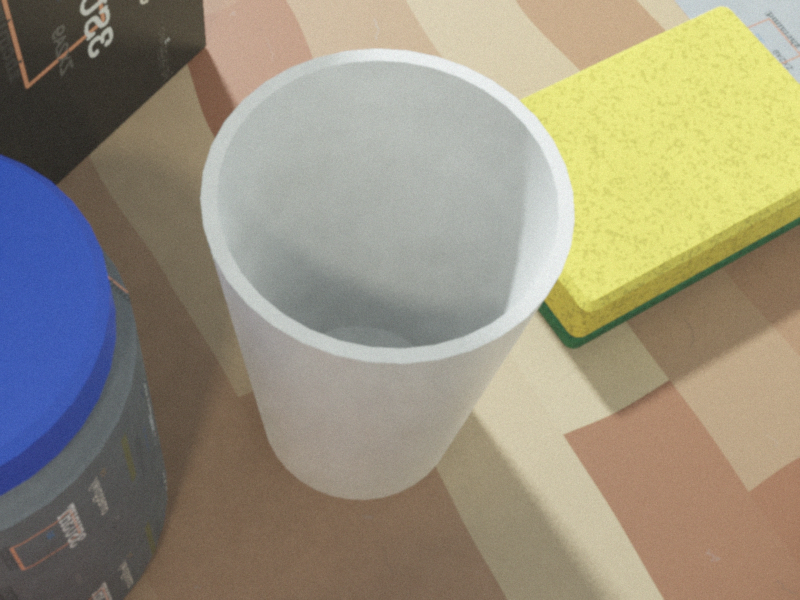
How much distance separates the camera from the sponge near (669, 168)? No need to be exact. About 35 centimetres
Tell me how far it is between point (79, 78) and the sponge near (669, 168). No need to be exact. About 16 centimetres
what's the real distance the cup near (380, 255) to point (498, 168)
No need to be exact. About 5 centimetres
Estimate the real-world distance between point (92, 555) and point (36, 335). No need to be exact. About 6 centimetres
Tell which is farther away: point (498, 168) or the cup near (380, 255). The cup near (380, 255)
Can you tell how far point (287, 85) is from the camera? No need to be exact. About 26 centimetres
